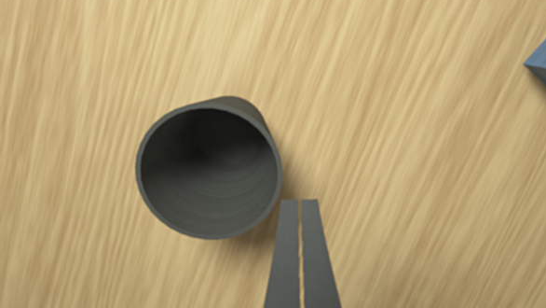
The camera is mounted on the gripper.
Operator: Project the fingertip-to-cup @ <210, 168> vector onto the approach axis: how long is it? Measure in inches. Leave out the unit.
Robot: 6
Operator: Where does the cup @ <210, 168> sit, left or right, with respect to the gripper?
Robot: left
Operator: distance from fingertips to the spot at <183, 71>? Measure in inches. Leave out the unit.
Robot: 9
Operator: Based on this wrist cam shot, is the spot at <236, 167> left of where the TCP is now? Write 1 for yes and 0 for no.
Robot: 1
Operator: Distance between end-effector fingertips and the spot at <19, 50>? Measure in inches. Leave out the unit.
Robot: 12
